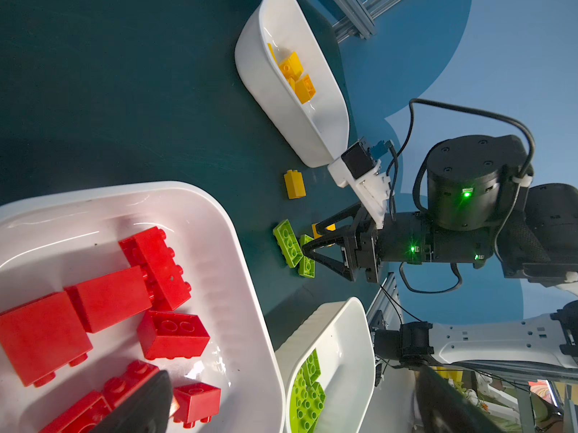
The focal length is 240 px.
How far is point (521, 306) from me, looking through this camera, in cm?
~65.3 centimeters
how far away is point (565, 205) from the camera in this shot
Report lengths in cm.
~21.6 centimeters
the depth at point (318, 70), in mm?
~463 millimeters
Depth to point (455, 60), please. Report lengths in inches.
~24.7 inches
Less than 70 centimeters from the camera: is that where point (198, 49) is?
Yes
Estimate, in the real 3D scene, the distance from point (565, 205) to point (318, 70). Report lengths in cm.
~39.6 centimeters
